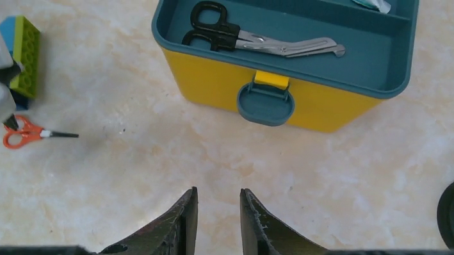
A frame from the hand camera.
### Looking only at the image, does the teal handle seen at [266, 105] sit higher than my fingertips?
Yes.

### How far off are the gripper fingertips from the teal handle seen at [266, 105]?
0.115 meters, roughly.

